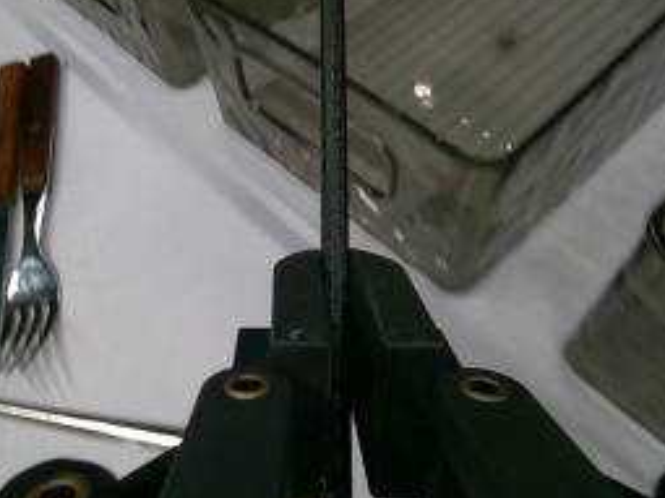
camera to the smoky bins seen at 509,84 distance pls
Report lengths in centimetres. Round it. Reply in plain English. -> About 28 cm from the camera.
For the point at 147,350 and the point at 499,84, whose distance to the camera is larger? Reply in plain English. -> Probably the point at 499,84.
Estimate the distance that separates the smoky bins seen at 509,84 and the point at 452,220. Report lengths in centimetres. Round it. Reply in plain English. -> About 12 cm, straight-line.
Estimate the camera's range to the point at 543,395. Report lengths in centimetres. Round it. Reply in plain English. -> Somewhere near 20 cm.
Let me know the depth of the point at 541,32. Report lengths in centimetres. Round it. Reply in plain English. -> It's roughly 29 cm from the lens.
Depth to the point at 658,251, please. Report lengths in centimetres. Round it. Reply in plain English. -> Depth: 14 cm.
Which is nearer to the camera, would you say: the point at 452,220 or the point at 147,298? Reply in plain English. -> The point at 452,220 sits closer.
